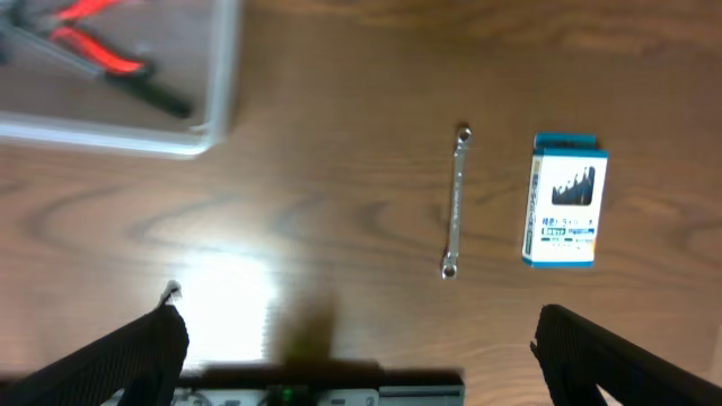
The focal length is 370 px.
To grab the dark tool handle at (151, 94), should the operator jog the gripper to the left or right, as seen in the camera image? Left
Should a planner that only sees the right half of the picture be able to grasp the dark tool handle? No
